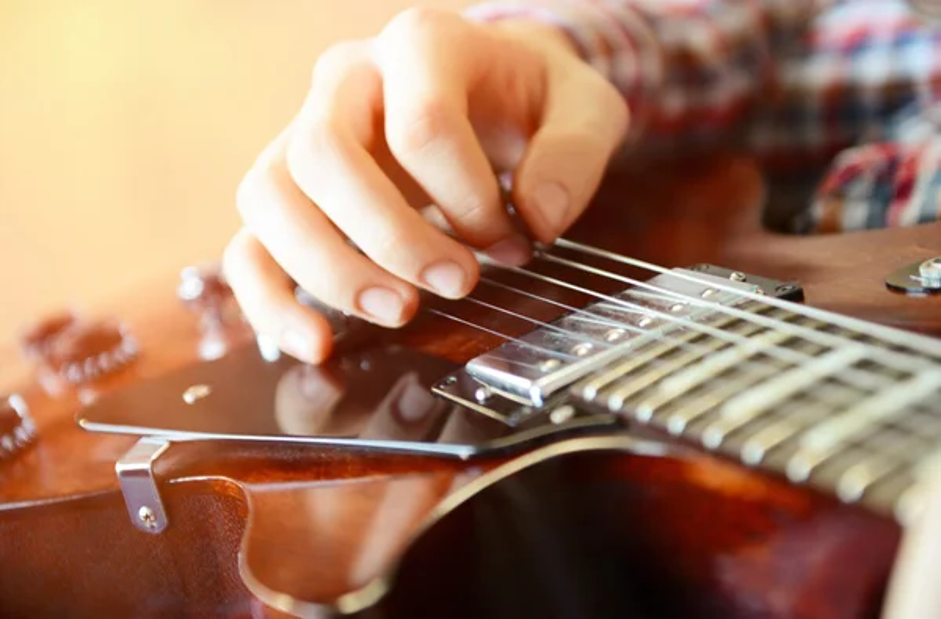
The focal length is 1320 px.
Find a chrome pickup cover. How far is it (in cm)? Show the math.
Location: (601, 334)
Opposite edges: (482, 381), (752, 284)
Size in the image = √((752 − 482)² + (381 − 284)²) = 287 px
Actual size ≈ 6.6 cm
Distance from the camera = focal length × actual size / size in the image = 1320 × 6.6 / 287 = 30.4 cm
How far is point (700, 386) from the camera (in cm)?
26.6
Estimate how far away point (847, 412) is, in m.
0.244
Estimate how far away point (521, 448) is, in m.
0.272
